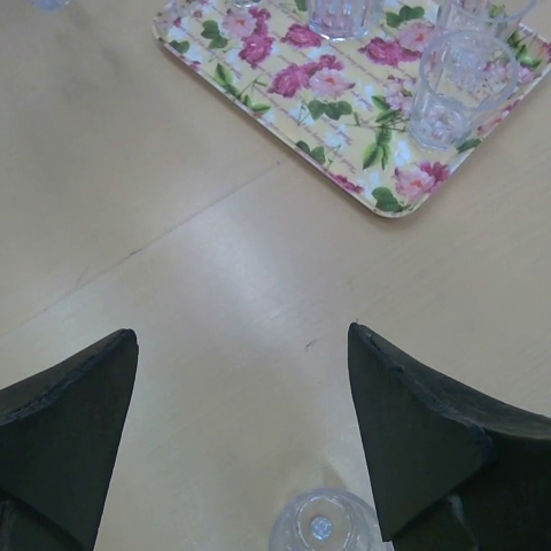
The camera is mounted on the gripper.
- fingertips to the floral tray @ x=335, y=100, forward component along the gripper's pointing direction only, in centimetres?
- About 28.1 cm.
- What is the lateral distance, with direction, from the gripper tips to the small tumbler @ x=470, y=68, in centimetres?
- 18.4 cm to the right, more or less.
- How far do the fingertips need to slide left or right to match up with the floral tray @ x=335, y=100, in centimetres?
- Probably 7.3 cm to the right.
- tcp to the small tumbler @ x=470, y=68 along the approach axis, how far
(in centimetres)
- Looks like 29.4 cm.
